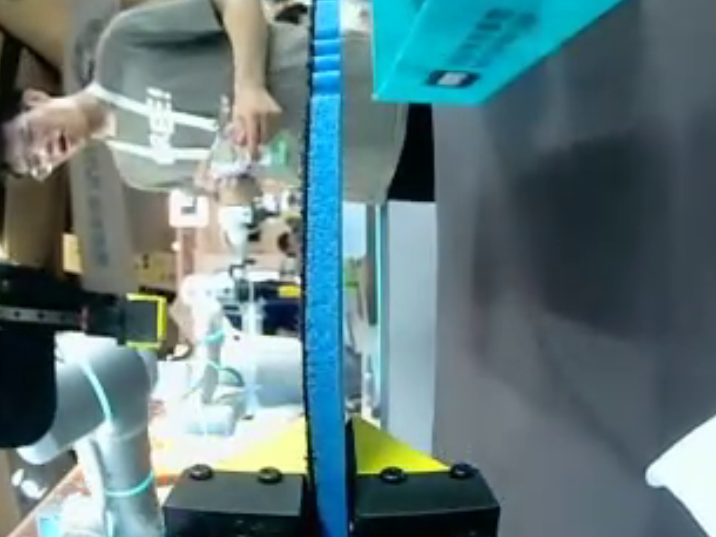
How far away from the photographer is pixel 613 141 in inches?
13.37

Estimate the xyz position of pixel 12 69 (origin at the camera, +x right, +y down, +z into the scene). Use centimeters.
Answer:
(-500.4, -284.8, 546.4)

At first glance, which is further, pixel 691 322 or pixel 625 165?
pixel 625 165

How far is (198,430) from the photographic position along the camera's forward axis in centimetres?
129.7

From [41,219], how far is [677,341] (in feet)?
25.86

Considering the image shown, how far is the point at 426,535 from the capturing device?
0.242ft

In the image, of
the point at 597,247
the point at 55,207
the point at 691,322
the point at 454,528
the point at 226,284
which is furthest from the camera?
the point at 55,207

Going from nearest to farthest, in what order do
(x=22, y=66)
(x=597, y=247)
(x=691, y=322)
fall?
1. (x=691, y=322)
2. (x=597, y=247)
3. (x=22, y=66)

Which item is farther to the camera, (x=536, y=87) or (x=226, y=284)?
(x=226, y=284)

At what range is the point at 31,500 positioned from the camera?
12.344 ft

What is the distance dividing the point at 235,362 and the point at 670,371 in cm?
178.2

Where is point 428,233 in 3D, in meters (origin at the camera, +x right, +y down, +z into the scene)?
(0.188, -0.093, 1.306)

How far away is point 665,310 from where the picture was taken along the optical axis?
288mm

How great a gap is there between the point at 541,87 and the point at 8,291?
48.1 cm

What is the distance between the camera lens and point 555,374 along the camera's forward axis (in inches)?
17.53

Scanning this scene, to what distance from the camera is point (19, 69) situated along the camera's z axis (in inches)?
219.77

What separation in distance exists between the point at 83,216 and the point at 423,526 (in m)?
7.42

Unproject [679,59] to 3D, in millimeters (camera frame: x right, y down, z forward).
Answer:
(211, -130, 249)

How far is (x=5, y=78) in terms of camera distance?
17.629 feet

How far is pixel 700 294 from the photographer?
0.832 ft

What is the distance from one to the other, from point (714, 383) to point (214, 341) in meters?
1.48

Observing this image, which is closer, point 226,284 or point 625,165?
point 625,165

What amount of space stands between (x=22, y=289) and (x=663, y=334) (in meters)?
0.40
